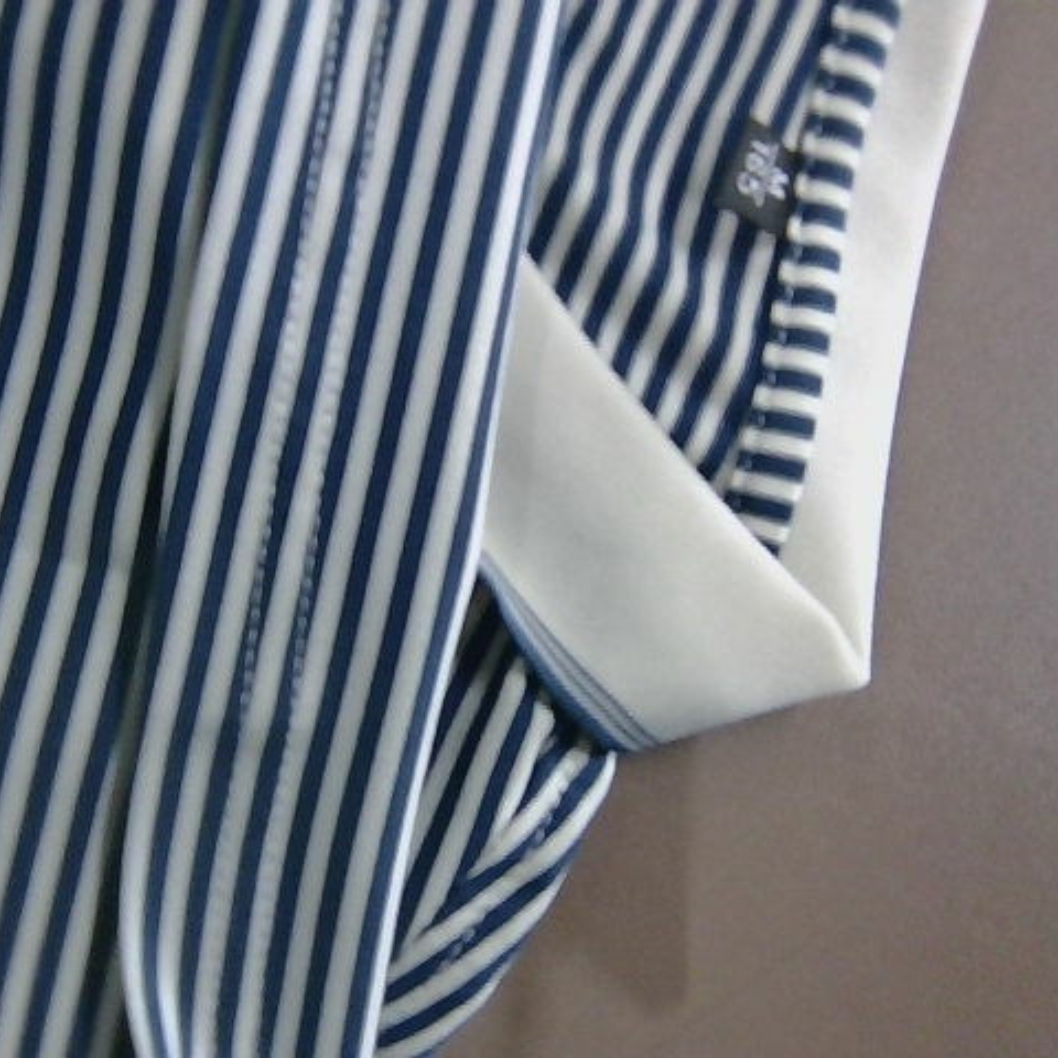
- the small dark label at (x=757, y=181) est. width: 1.1 centimeters.
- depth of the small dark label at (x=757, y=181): 15.5 centimeters.
